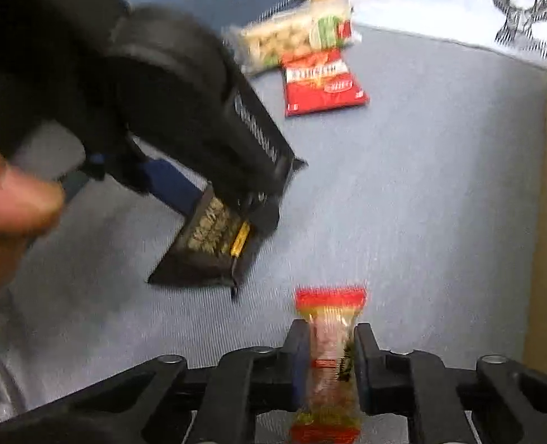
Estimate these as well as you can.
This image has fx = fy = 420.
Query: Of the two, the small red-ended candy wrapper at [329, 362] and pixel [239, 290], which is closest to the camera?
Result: small red-ended candy wrapper at [329, 362]
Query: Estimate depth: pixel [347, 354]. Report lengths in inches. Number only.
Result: 5.0
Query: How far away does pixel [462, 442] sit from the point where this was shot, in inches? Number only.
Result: 2.1
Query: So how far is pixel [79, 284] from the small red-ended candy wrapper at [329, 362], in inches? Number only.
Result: 7.0
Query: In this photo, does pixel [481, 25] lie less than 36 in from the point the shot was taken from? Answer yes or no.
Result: yes
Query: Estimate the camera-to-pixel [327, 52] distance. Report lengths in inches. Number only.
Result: 14.8
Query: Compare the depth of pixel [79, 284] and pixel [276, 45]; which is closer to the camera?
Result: pixel [79, 284]
